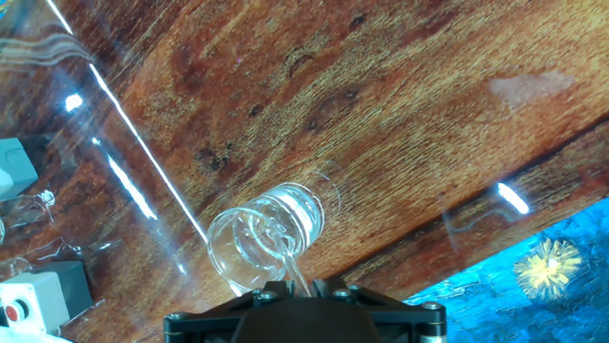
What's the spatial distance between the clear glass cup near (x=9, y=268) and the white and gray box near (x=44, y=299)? 7.4 inches
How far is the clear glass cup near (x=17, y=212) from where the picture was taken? 27.1 inches
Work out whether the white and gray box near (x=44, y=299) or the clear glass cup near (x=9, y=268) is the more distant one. the clear glass cup
